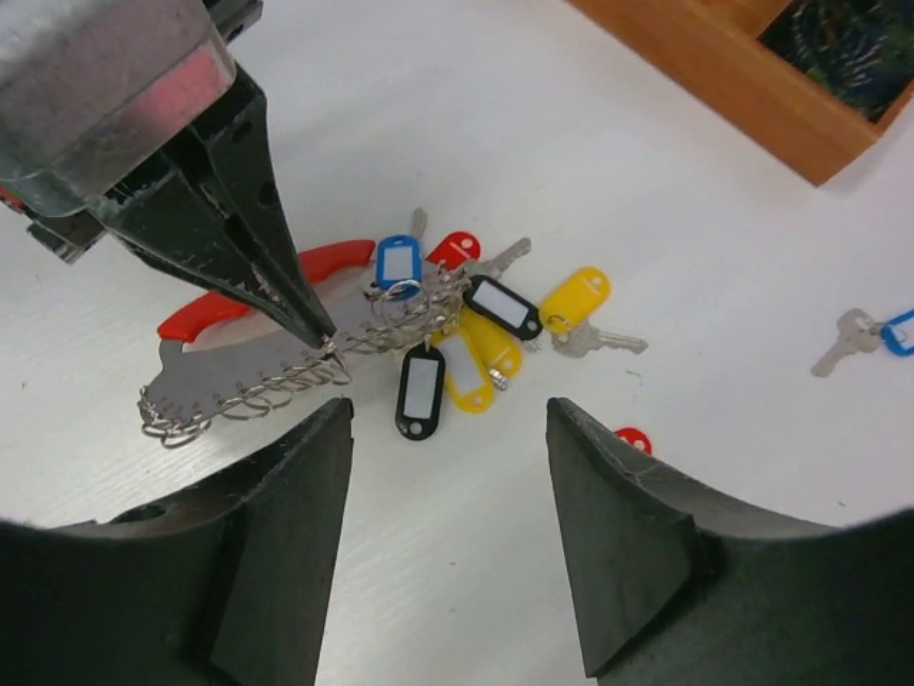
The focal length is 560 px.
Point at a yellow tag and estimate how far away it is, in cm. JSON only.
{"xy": [467, 385], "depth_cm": 29.1}
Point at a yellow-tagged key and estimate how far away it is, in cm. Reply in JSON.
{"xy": [581, 293], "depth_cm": 30.9}
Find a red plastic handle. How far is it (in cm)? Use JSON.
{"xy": [324, 260], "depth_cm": 28.9}
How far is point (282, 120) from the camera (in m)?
0.329
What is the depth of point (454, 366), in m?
0.294
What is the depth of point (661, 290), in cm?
31.7
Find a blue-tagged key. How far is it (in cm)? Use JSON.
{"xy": [896, 332], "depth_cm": 31.6}
